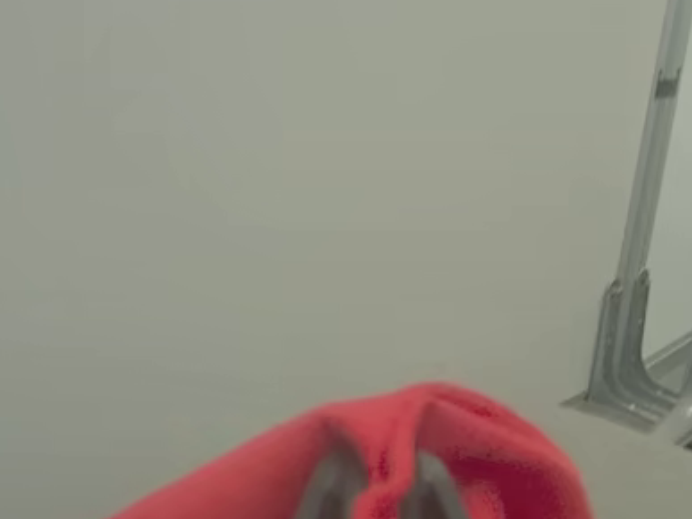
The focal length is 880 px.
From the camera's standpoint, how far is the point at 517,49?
0.910 m

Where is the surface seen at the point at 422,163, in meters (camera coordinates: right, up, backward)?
(0.073, 0.090, -0.851)

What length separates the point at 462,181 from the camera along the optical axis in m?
0.904

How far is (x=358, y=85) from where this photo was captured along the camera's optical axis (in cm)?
76.9

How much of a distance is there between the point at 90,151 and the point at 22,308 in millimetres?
115

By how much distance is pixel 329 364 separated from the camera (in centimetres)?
83.8

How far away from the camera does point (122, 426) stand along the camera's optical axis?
690 mm

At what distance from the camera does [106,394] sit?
2.205ft

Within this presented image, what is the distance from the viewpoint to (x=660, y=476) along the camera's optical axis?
0.452 meters

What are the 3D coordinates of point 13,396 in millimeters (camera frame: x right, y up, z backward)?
(-229, -95, -620)

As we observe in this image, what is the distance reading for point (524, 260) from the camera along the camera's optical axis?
102.4 centimetres

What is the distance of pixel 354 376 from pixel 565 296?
0.370m

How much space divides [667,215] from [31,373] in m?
0.893

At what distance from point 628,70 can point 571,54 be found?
132 millimetres

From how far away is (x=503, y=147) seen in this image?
36.90 inches

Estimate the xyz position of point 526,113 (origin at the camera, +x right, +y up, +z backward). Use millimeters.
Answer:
(191, 153, -949)
